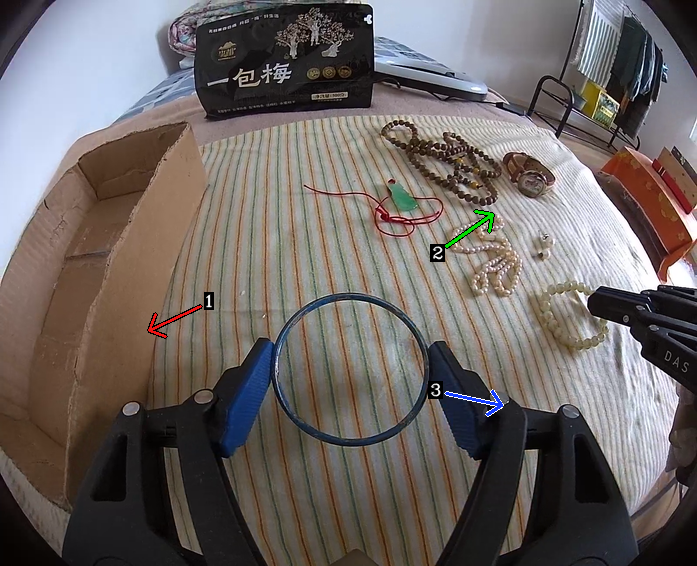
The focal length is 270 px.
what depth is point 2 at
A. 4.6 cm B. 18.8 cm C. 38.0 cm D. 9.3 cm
B.
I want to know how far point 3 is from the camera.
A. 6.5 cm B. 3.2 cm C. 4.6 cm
A.
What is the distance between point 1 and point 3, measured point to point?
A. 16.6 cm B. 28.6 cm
A.
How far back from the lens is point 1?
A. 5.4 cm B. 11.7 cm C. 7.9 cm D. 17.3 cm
B.
